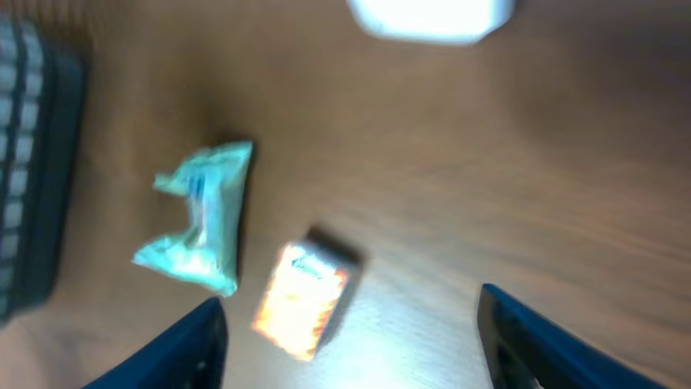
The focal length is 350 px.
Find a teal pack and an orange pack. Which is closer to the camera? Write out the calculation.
Teal pack: pixel (192, 254), depth ≈ 28.1 cm
Orange pack: pixel (310, 279), depth ≈ 24.9 cm
Depths: 24.9 < 28.1
Answer: orange pack
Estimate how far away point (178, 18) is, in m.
0.348
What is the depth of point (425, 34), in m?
0.248
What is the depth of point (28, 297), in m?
0.413
